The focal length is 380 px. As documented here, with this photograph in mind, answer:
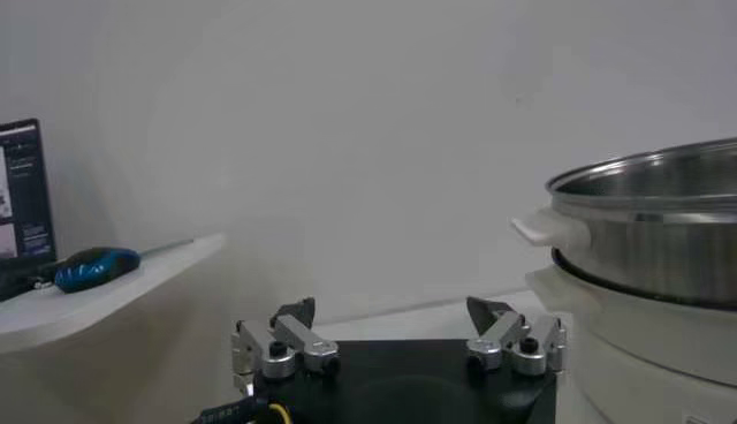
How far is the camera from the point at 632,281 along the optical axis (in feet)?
0.92

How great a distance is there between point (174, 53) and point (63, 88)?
217 millimetres

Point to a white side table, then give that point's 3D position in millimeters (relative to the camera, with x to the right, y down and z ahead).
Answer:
[105,300], at (-255, 80, 357)

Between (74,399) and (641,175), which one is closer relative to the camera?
(641,175)

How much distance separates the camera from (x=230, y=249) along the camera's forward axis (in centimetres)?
69.8

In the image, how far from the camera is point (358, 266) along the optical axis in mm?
686

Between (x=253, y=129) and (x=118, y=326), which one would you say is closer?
(x=253, y=129)

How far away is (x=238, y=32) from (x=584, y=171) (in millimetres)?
568

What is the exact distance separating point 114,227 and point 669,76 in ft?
3.24

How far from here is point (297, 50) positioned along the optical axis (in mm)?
628

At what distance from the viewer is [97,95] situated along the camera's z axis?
0.67 metres

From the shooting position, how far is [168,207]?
0.69 metres

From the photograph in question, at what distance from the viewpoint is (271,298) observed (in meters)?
0.71

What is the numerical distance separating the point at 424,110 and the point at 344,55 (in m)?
0.16

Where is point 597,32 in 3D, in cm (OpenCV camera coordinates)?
(35.2, -28.6, 58.6)

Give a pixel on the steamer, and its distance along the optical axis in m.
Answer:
(656, 232), 0.257 m

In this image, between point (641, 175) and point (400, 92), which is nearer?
point (641, 175)

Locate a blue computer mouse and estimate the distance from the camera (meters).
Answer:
(95, 267), 0.414 meters

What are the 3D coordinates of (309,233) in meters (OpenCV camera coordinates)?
(-0.113, 0.032, 0.681)

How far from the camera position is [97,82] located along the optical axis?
66.0 centimetres
